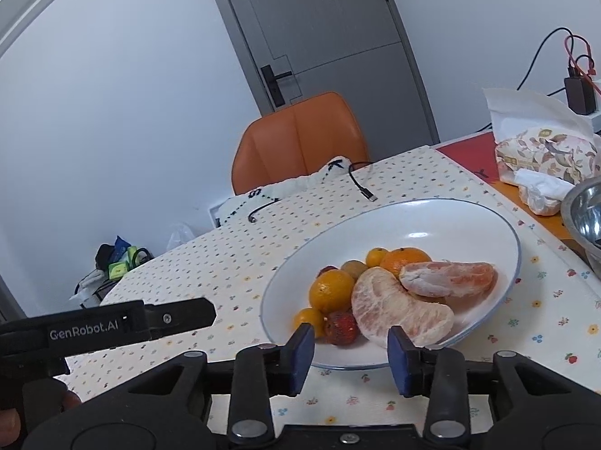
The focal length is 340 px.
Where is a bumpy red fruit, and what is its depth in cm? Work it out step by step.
Position in the image: (340, 325)
Endpoints: (342, 312), (342, 345)
Size in the image = 345 - 312 = 33 px
Physical size ≈ 2.4 cm
Depth = focal length × physical size / size in the image = 340 × 2.4 / 33 = 24.7 cm
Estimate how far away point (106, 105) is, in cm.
143.1
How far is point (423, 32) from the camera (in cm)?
134.2
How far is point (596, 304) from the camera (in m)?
0.181
